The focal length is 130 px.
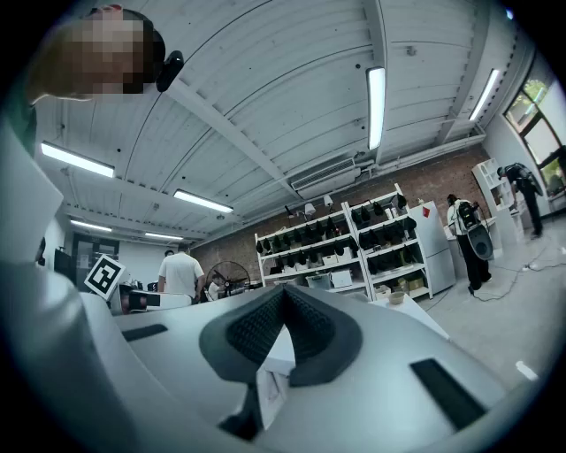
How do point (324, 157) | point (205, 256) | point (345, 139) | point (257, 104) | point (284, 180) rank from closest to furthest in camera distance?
point (257, 104) → point (345, 139) → point (324, 157) → point (284, 180) → point (205, 256)

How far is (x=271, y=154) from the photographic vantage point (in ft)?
7.281

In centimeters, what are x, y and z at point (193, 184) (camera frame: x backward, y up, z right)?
(-238.8, 82.4, -184.7)

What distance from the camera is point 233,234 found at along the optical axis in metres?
4.613

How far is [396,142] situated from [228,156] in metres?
3.526

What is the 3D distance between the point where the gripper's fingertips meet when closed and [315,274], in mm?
2660

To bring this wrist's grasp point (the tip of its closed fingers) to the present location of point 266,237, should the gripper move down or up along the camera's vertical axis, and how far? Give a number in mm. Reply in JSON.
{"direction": "down", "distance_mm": 253}

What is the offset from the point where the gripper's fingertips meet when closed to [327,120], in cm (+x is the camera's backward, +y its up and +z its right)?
(-159.2, 165.7, 69.9)

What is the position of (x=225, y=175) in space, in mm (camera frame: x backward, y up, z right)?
(-2438, 967, -1126)

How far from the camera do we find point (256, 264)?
12.912 ft

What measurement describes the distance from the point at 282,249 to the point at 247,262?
5.543 feet

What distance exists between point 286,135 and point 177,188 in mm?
2398

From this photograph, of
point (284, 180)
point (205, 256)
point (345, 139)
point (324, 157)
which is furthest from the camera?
point (205, 256)

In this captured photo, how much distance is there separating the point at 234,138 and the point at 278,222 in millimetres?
2622

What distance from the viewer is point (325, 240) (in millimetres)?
2628

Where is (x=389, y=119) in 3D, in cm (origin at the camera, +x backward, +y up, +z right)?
(-162.2, 187.3, 190.9)

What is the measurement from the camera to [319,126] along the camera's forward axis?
1.784m

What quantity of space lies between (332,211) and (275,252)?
1588 millimetres

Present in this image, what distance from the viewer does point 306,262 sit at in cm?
257.5

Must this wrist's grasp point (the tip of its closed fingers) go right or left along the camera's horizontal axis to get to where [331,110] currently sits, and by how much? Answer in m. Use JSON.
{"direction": "right", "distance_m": 0.708}

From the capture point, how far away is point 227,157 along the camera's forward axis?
202.8 centimetres

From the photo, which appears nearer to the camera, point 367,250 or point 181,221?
point 367,250

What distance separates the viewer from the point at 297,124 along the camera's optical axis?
5.629 feet

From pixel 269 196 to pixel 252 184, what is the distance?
755 mm

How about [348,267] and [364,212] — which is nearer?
[364,212]

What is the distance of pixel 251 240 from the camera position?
13.741 feet

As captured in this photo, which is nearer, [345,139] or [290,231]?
[345,139]
